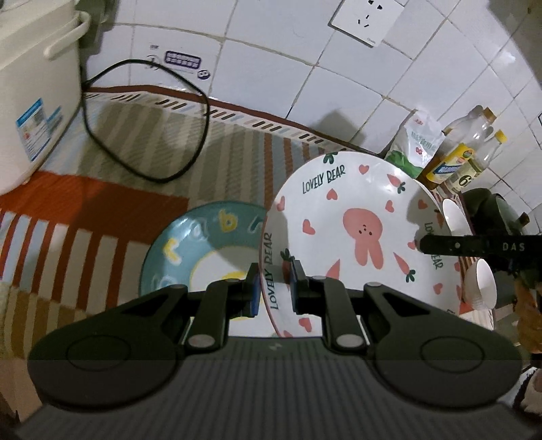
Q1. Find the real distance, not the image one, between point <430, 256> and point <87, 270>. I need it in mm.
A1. roughly 354 mm

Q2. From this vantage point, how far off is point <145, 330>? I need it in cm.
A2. roughly 6.1 cm

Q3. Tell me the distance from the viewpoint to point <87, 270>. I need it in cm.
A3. roughly 21.2 cm

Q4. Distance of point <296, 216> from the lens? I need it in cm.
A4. roughly 18.6 cm

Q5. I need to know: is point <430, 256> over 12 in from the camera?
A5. no

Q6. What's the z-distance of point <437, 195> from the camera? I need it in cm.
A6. roughly 56.5 cm

